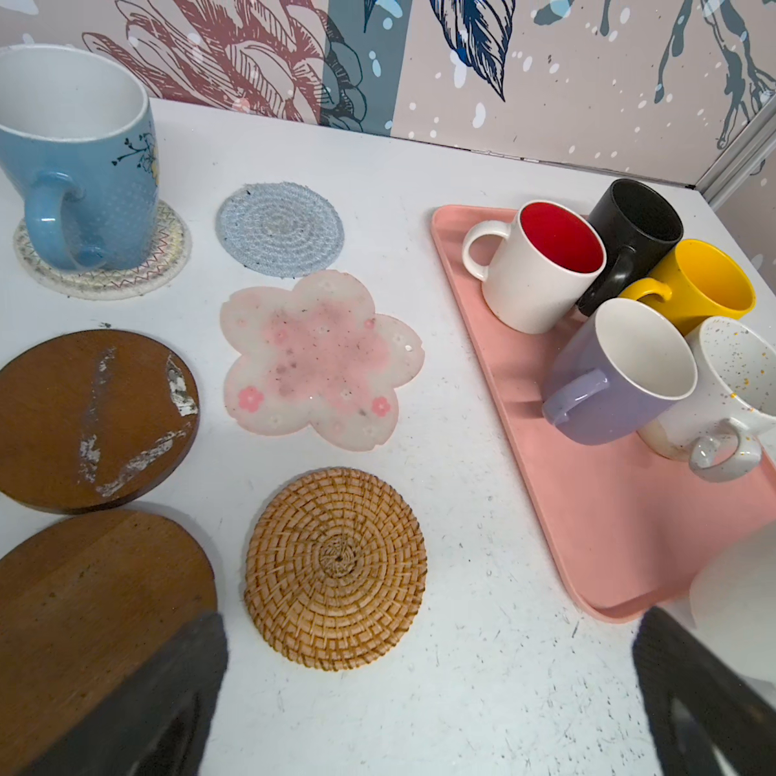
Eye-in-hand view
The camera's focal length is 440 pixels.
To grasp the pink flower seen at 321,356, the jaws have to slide left.
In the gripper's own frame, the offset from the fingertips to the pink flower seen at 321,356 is 7.7 cm left, 4.6 cm down and 24.1 cm forward.
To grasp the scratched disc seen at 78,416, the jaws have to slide left.
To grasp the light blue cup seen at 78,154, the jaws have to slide left.
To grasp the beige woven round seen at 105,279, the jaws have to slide left.
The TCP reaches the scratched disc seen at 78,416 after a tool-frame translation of 19.7 cm left, 4.2 cm down and 15.5 cm forward.
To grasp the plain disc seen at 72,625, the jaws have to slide left.
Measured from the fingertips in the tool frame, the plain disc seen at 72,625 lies 16.6 cm left, 10.2 cm down and 7.6 cm forward.
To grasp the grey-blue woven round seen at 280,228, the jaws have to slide left.
